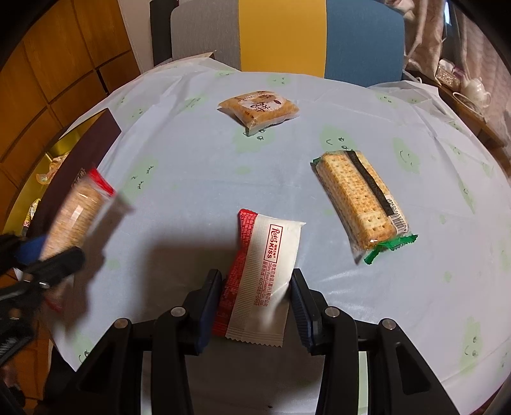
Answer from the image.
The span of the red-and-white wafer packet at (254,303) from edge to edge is 35 mm.
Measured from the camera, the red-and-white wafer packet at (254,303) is 105 mm away.
